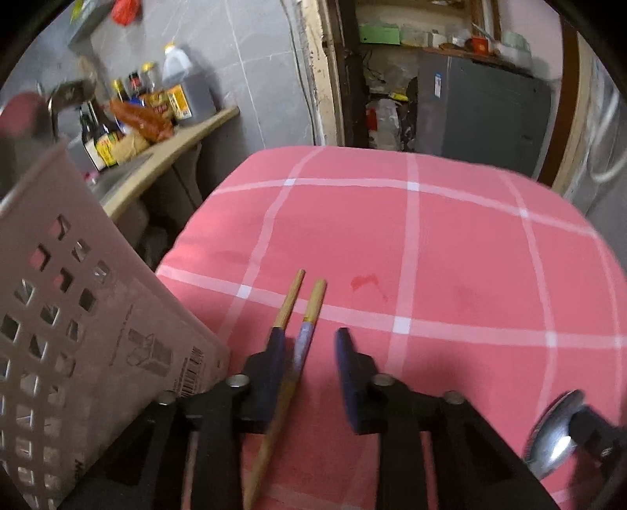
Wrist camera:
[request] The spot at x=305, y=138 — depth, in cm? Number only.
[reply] 55.4
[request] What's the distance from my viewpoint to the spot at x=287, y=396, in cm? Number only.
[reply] 11.5
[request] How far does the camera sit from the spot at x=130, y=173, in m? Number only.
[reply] 0.365
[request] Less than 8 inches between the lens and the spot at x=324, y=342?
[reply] yes
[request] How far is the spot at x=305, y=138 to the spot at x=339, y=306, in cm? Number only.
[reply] 55.6
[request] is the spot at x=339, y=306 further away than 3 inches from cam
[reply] yes
